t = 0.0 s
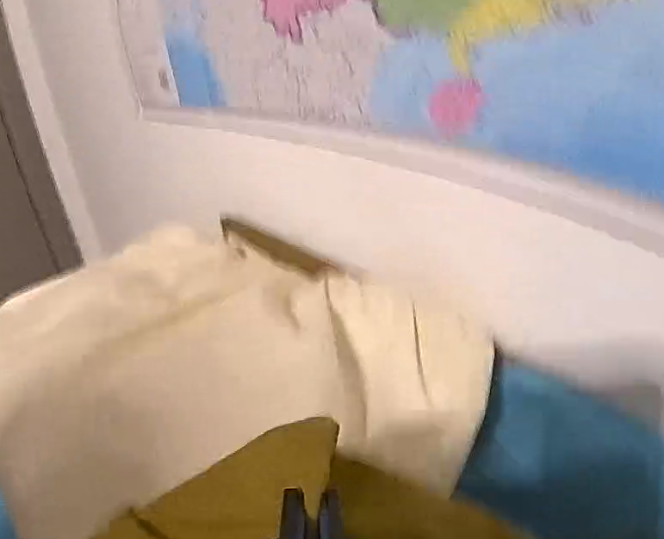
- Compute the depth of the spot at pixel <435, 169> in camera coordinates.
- The spot at pixel <435, 169> sits about 25.6 cm away.
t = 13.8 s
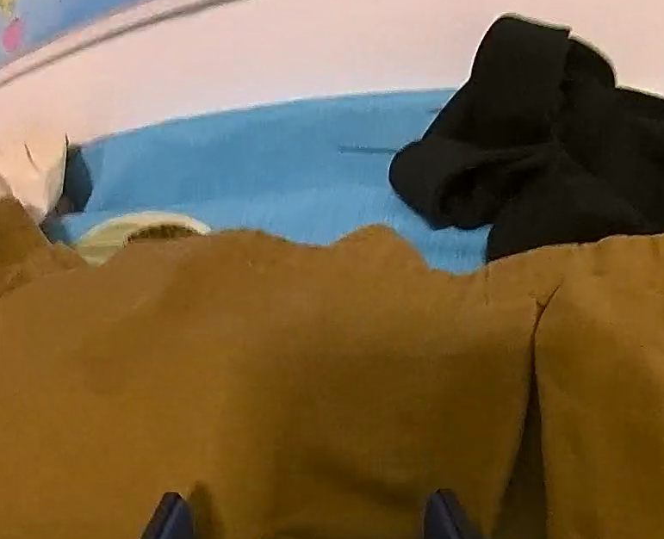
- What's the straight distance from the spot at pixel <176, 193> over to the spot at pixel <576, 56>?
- About 31.1 cm.
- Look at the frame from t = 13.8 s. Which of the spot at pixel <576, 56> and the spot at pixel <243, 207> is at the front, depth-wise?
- Closer: the spot at pixel <576, 56>
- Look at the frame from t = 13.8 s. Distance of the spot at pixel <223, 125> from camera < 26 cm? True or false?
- False.
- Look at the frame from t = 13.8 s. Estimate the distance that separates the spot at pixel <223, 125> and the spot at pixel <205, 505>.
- I'd say 34.0 cm.
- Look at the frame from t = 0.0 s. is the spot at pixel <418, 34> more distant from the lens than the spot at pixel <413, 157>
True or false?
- False.
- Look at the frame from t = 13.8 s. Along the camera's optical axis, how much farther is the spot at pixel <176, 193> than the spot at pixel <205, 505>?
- The spot at pixel <176, 193> is 31.0 cm farther back.
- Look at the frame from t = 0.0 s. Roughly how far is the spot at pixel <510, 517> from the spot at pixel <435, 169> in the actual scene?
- The distance is about 17.5 cm.
